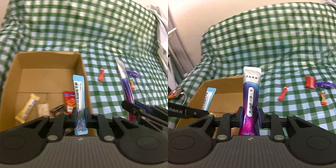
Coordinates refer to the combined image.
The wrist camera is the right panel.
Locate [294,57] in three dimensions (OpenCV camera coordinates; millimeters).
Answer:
(291, -182, 606)

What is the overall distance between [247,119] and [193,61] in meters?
1.24

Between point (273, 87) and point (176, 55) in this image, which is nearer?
point (273, 87)

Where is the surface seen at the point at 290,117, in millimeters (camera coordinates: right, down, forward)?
(39, 33, 86)

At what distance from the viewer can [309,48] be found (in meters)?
0.55

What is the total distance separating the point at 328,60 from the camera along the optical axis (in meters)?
0.49

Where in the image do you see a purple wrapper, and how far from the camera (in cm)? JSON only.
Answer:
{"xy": [324, 84], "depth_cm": 37.0}

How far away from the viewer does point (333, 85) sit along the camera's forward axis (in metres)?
0.34

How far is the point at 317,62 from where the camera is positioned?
1.719ft

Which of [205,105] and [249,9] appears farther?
[249,9]

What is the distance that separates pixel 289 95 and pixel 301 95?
2.35 inches

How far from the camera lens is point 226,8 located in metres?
0.62

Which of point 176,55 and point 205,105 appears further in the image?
point 176,55

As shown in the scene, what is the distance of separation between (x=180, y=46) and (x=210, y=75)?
0.67 meters

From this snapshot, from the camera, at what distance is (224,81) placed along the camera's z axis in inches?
18.93

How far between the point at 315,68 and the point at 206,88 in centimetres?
66.5

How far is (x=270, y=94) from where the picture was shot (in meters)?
0.47

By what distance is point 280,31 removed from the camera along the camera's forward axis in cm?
56.4
